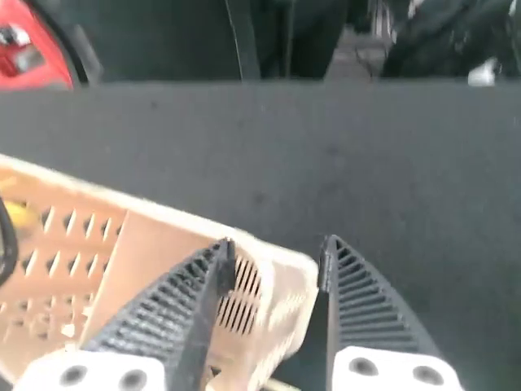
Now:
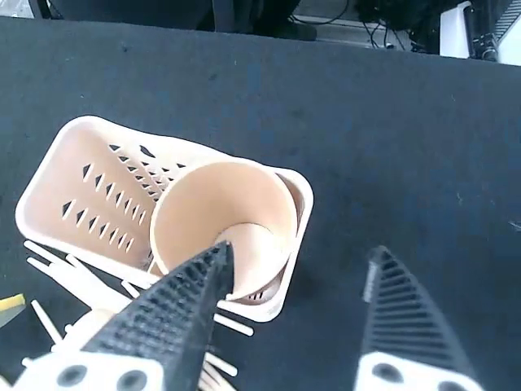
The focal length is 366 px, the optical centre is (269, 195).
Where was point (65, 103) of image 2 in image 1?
[88, 152]
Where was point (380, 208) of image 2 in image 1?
[439, 244]
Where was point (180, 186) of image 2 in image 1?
moved
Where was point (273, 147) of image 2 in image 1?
[305, 182]
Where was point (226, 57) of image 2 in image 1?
[252, 99]
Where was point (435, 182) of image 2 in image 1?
[504, 212]
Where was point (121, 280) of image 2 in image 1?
hidden
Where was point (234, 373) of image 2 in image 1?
out of view
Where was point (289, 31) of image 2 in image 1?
hidden
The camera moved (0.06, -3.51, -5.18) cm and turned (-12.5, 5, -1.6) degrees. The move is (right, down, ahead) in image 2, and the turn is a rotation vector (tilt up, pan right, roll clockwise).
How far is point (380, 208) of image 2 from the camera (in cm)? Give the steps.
Match in image 1: (439, 244)
Lens distortion: small
With the camera's turn undone = (439, 244) rotated by (12.5, -5, 1.6) degrees = (400, 168)
Shift in y = 168 − 208 = -40 px
Pixels from centre = 168 − 195 = -27 px
Depth = (focal length × move down − pixels from centre × move ahead) / shift = (366 × (-3.51) − (-27) × (-5.18)) / (-40) = (-1284.66 − 139.86) / (-40) = -1424.52 / (-40) = 35.6 cm
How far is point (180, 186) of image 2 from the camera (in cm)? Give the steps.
Match in image 1: it moved, so can't triangulate
Depth ≈ 19.2 cm
